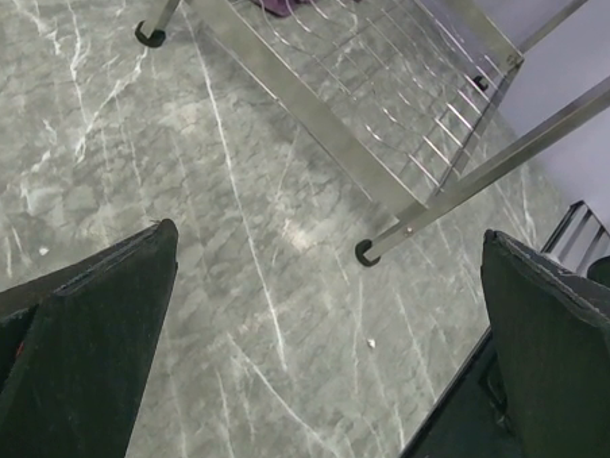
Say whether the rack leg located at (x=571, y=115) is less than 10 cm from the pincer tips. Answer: Nope.
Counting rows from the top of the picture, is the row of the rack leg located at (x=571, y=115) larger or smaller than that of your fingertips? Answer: Smaller.
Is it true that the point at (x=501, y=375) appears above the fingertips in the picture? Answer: Nope.
